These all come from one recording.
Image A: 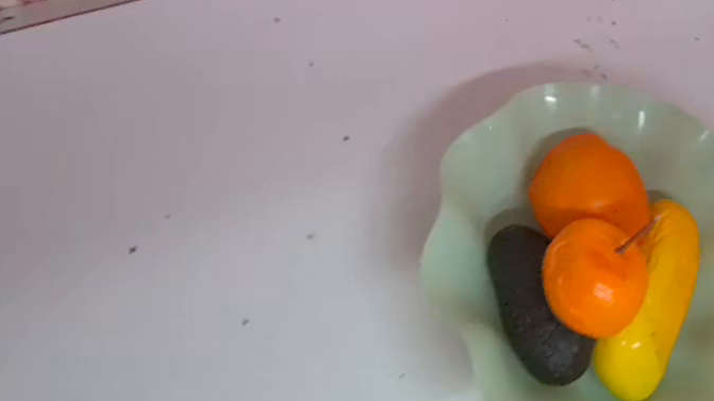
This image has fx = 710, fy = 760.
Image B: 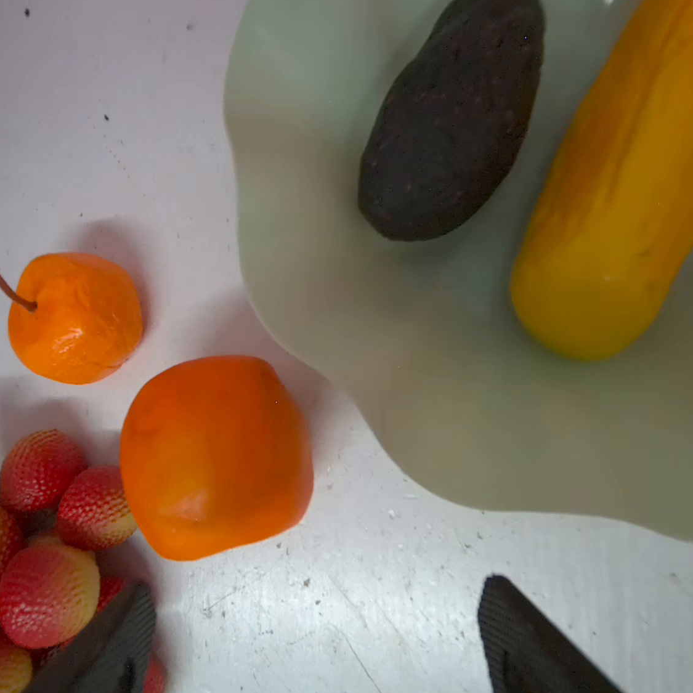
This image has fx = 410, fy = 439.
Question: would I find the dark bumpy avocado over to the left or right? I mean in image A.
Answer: right

